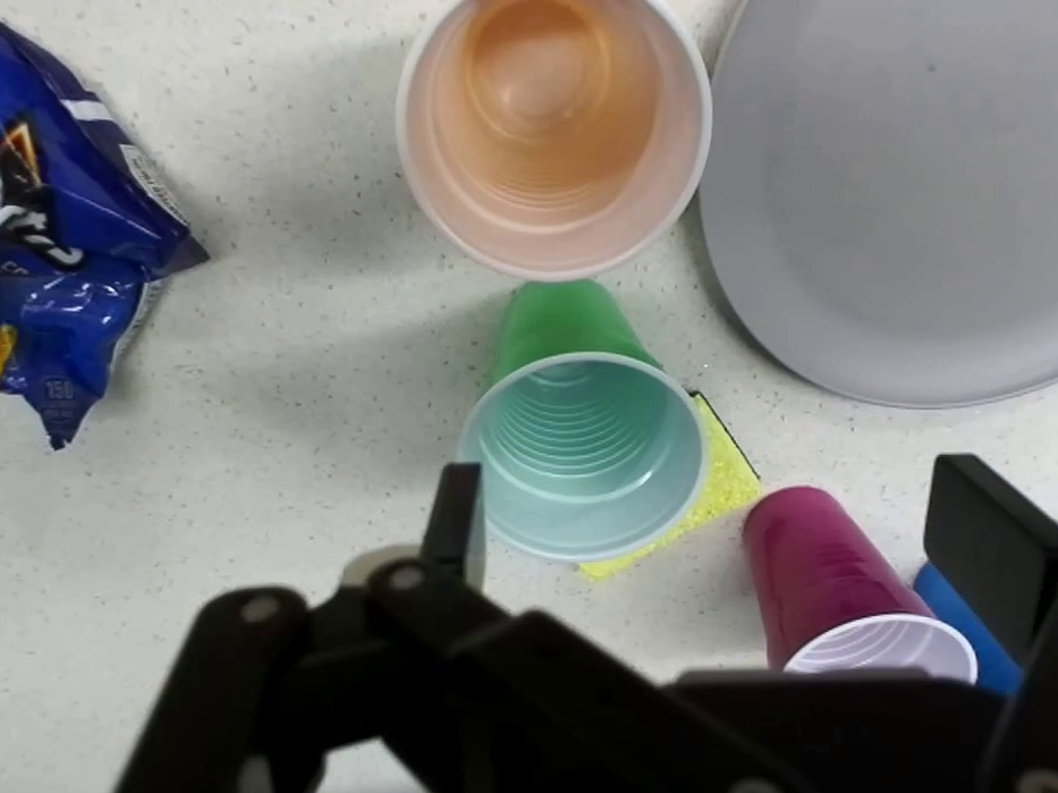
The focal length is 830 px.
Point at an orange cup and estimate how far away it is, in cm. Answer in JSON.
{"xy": [556, 86], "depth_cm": 34.6}
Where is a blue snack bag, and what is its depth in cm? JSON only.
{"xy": [36, 242], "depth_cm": 31.9}
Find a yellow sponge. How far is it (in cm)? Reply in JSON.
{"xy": [731, 480], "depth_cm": 43.0}
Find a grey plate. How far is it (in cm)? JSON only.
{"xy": [983, 185], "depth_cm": 37.6}
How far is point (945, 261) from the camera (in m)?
0.393
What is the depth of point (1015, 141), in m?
0.366
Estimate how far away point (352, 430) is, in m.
0.427
